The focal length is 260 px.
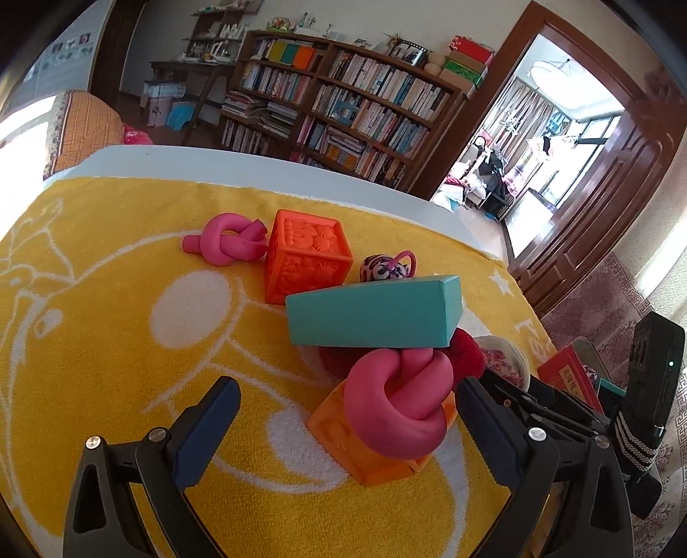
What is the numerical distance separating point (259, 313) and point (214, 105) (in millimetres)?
2644

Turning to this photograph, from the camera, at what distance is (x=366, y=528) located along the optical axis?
4.21 inches

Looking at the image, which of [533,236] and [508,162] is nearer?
[533,236]

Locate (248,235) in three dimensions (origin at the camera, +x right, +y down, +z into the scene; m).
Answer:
(-0.081, -0.055, 0.202)

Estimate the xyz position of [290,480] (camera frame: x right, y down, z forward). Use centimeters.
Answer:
(-3.0, 9.5, 11.5)

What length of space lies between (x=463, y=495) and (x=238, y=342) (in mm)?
190

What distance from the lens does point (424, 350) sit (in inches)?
4.47

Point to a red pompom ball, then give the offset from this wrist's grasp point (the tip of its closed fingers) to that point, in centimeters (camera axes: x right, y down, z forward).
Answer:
[468,352], offset (6.8, -0.7, 0.5)

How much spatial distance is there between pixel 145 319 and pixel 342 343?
0.433ft

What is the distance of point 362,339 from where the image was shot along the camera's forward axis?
125 mm

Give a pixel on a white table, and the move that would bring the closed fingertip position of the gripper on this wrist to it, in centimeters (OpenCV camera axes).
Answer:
(258, 168), offset (-13.7, -24.1, 22.1)

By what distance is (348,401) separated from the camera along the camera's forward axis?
3.69 inches

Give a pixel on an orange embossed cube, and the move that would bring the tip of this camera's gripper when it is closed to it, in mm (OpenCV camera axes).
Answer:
(369, 447), offset (9, 19, -43)

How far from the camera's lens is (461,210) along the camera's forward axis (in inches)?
131.67

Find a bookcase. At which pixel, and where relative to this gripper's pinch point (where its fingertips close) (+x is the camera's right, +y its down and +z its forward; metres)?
[344, 99], offset (-0.021, -1.254, 1.114)

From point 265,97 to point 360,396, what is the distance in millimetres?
2049

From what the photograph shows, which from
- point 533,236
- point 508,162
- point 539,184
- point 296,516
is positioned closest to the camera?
point 296,516

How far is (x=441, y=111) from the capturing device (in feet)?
3.47

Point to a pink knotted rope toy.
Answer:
[399,404]

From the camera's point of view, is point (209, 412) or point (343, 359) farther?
point (343, 359)

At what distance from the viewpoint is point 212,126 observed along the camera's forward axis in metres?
1.85

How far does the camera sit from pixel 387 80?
3.534ft

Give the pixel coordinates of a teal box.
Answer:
(374, 318)
